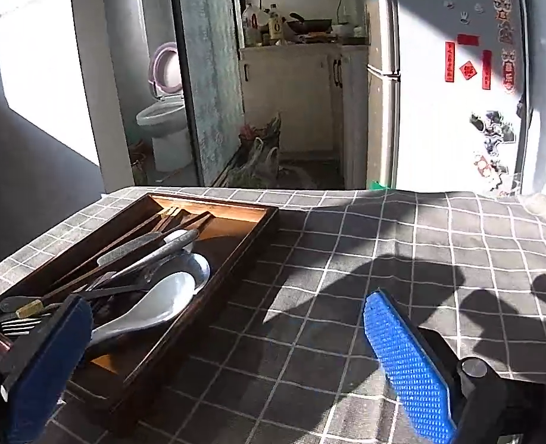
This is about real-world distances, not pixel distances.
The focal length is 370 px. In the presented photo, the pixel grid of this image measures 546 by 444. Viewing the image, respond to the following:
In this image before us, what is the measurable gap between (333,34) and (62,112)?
1786mm

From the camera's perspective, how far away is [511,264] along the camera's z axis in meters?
0.31

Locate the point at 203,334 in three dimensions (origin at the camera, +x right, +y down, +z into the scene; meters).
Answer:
(-0.051, 0.087, 0.271)

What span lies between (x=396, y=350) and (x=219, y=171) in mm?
1756

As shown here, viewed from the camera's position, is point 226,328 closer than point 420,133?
Yes

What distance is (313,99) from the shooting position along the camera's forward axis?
6.945ft

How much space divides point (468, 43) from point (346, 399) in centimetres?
85.4

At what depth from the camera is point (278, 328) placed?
27.5cm

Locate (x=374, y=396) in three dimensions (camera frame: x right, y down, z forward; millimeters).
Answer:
(68, 112, 211)

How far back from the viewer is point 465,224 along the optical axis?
38.0 centimetres

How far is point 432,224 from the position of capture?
0.39m

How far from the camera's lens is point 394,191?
45.7 cm

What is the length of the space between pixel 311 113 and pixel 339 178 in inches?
18.25

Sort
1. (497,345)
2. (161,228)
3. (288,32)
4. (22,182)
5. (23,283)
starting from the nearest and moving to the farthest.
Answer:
1. (497,345)
2. (23,283)
3. (161,228)
4. (22,182)
5. (288,32)

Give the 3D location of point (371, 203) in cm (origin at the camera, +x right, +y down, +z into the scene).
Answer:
(11.7, -2.0, 42.2)

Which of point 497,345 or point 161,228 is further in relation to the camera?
point 161,228

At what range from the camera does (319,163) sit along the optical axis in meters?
2.22

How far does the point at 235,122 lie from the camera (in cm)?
204.1

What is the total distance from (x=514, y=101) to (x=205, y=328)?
0.92 m

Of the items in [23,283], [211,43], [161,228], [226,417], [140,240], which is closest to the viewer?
[226,417]

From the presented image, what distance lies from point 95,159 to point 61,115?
0.14 meters

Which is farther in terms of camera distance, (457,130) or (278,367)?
(457,130)

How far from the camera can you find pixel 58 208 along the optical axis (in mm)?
840
